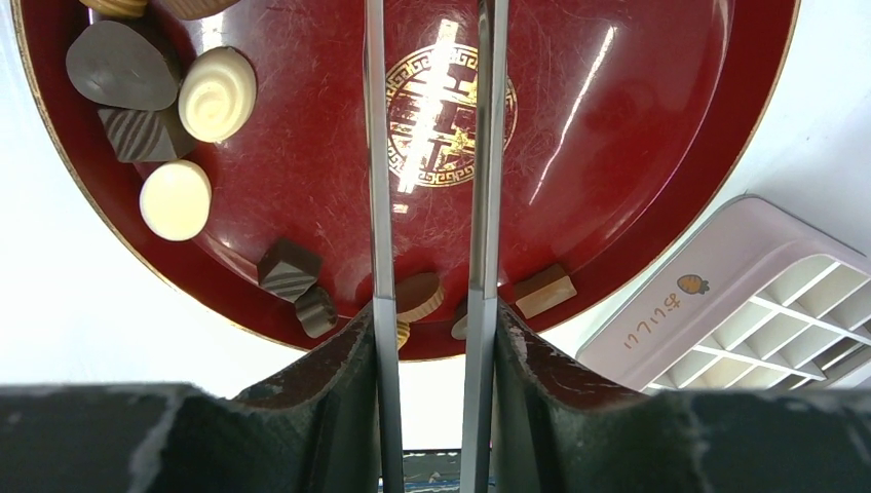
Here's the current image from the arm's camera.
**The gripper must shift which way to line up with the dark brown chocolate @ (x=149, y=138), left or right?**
Left for the dark brown chocolate @ (x=149, y=138).

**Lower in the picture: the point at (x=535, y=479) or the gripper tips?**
In the picture, the point at (x=535, y=479) appears lower than the gripper tips.

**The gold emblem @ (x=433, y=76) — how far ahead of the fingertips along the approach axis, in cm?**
Looks like 10.1 cm.

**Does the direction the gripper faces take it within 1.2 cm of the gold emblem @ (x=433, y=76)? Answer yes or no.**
no

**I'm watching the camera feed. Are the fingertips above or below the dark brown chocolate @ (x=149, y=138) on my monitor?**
The fingertips appear below the dark brown chocolate @ (x=149, y=138) in the frame.

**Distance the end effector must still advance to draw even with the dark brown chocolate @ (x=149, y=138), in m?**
I'd say 0.063 m.

